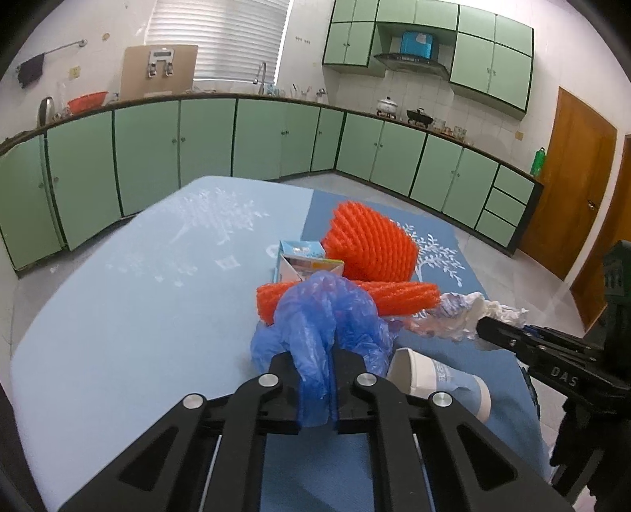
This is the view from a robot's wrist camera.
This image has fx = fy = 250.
closer to camera: the blue plastic bag located at (324, 313) or the surface at (373, 135)?
the blue plastic bag located at (324, 313)

Which lies at the greater depth: the surface at (430, 192) or the surface at (324, 167)?
The surface at (324, 167), it's more distant.

At what distance from the camera does the surface at (225, 435) appear? Roughly is fine.
The surface at (225, 435) sits about 2 inches away.

hey which is further back, the surface at (156, 290) or the surface at (352, 125)
The surface at (352, 125) is the more distant one.

How far away does the surface at (415, 291) sit from the point where this was shot? Roughly is fine.
That's 6 inches.

